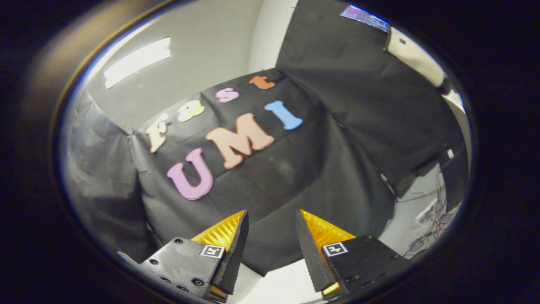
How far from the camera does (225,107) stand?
2.897 feet

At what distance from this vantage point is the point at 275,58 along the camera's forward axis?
106.7 centimetres

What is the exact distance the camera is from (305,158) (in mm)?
748

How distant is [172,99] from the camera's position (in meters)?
1.080

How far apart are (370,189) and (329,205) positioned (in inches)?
11.58

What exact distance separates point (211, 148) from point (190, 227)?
21.23 inches

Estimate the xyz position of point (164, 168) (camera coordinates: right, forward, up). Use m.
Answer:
(-0.716, 0.699, -0.083)

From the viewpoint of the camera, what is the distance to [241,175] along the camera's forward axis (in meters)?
0.702

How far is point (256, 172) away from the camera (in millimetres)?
710

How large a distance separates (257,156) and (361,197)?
0.651 meters

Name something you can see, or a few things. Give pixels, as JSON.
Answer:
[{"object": "ceiling light", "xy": [137, 61]}]

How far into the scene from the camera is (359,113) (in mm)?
738

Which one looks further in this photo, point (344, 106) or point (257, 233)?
point (344, 106)

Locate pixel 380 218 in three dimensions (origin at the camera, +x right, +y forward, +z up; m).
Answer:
(0.644, 0.562, -0.420)

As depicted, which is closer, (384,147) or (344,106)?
(384,147)

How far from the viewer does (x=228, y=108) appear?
87.7cm

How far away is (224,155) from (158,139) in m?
0.608

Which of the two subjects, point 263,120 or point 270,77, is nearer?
point 263,120
